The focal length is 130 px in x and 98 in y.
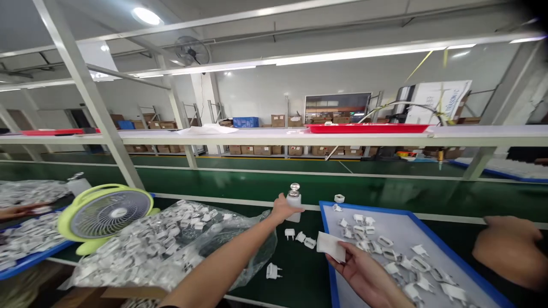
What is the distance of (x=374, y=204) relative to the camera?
71.54 inches

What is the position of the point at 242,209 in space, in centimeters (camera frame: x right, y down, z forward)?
(-18.6, 47.8, 85.7)

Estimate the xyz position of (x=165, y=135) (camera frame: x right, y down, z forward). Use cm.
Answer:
(-51.7, -11.0, 65.1)

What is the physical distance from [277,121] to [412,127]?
2.876m

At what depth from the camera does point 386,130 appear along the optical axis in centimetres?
50.3

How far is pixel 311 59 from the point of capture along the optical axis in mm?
1042

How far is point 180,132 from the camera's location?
0.643 meters

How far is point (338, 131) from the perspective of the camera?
54.2 centimetres

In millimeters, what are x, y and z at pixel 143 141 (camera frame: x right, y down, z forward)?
(-649, -74, 675)

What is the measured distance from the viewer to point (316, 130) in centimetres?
55.1

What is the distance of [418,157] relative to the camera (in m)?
1.462

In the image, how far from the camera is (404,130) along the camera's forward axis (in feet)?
1.594

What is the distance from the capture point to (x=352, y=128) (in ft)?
1.741
